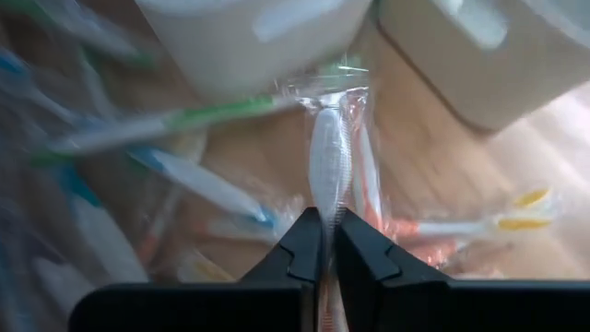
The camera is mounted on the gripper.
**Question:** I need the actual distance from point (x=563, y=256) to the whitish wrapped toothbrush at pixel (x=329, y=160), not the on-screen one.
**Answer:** Roughly 15.2cm

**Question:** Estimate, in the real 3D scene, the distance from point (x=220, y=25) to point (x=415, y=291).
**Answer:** Roughly 11.7cm

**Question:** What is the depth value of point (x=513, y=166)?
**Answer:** Roughly 18.2cm

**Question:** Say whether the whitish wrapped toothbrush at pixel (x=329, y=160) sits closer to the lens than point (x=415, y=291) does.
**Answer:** No

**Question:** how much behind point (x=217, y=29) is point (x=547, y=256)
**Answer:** Roughly 4.2cm

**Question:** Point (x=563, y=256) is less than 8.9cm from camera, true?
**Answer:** No

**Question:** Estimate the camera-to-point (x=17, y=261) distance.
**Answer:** Roughly 13.5cm

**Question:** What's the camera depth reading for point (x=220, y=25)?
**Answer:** Roughly 12.0cm

